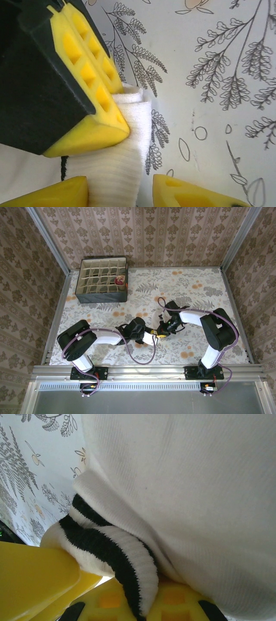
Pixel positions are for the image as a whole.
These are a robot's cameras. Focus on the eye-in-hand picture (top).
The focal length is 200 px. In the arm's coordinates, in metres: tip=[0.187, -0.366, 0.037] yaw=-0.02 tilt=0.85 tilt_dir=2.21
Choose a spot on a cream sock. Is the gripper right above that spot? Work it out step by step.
Cream sock: pixel (113, 178)
Where the gripper would land: (119, 184)
Gap right in the picture ≈ -0.003 m
Gap up in the picture ≈ 0.003 m
Picture right, in the arm's axes = (cos(yaw), sin(yaw)) = (cos(-0.02), sin(-0.02)) = (1.000, -0.020)
Picture up, in the arm's axes = (-sin(yaw), cos(yaw)) = (0.020, 1.000)
Move = gap right × picture right + gap up × picture up = -0.003 × (1.000, -0.020) + 0.003 × (0.020, 1.000) = (-0.003, 0.003) m
New position = tip + move = (0.187, -0.366) + (-0.003, 0.003) = (0.184, -0.363) m
Length of the move = √((-0.003)² + 0.003²) = 0.004 m
Lined up (within 0.02 m)? 0.004 < 0.02, so yes
